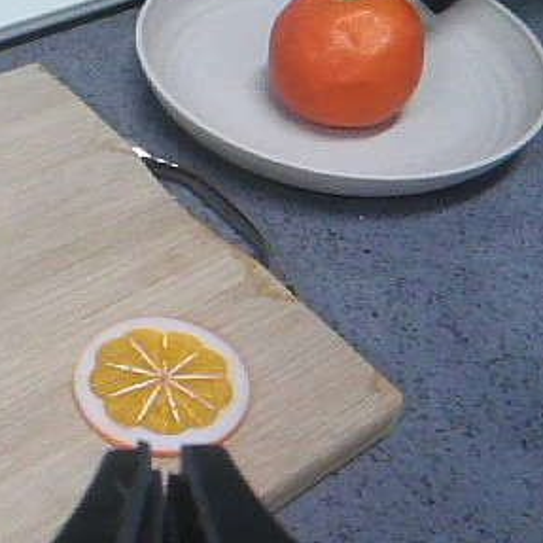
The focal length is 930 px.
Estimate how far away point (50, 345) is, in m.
0.32
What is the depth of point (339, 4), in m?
0.41
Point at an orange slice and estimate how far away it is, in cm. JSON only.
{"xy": [159, 383], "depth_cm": 30.5}
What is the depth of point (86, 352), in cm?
31.4
